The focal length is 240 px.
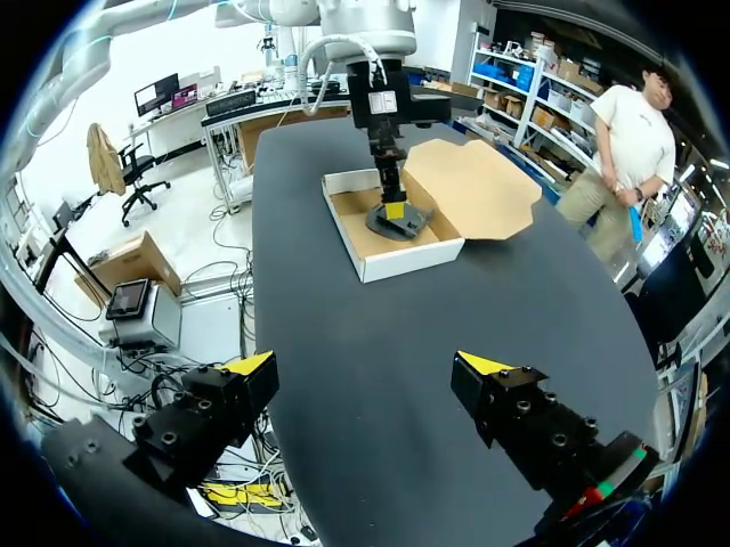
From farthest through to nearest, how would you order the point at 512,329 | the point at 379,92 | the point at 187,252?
1. the point at 187,252
2. the point at 512,329
3. the point at 379,92

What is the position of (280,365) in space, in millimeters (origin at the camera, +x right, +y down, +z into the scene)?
(-88, 92, 218)

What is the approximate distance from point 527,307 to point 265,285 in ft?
1.16

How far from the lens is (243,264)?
121.3cm

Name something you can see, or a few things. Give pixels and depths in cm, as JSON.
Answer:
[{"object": "box", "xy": [394, 261], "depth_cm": 28.3}]

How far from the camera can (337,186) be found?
0.40 m

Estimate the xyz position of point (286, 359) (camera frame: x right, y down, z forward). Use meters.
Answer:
(-0.081, 0.086, 0.223)

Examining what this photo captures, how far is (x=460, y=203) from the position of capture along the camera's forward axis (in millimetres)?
325

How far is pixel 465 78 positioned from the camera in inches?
97.36

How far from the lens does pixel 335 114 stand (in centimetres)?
134.1

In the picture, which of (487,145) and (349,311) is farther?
(487,145)

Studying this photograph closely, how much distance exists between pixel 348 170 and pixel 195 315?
39.46 inches

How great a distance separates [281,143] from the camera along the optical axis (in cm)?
55.3

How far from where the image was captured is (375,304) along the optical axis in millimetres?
271

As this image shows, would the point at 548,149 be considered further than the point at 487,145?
Yes

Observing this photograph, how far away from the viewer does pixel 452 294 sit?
28.8 cm

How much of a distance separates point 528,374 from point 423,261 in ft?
0.78

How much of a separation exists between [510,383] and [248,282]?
4.148ft
